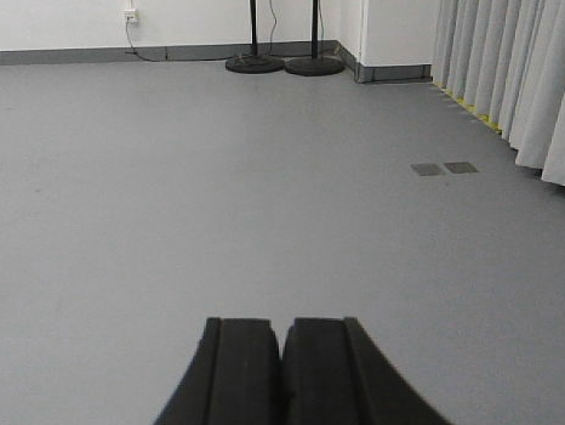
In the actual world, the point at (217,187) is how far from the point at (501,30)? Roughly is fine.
Roughly 1.5 m.

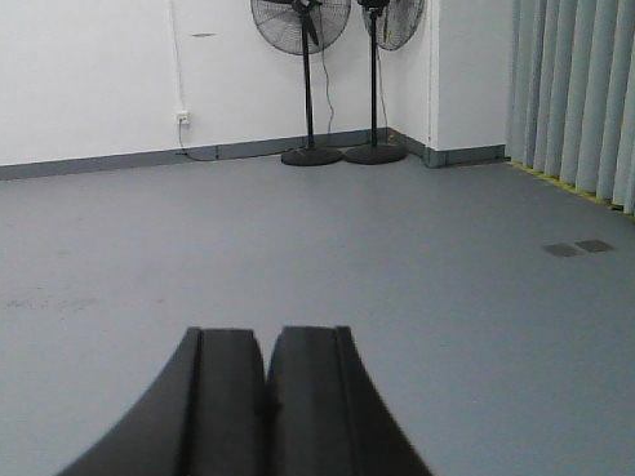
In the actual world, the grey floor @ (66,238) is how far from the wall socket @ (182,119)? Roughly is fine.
Roughly 1.4 m.

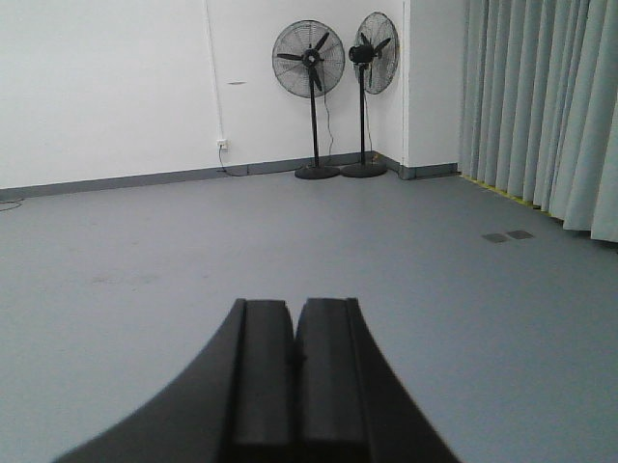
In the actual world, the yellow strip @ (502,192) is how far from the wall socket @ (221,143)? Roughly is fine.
Roughly 2.3 m.

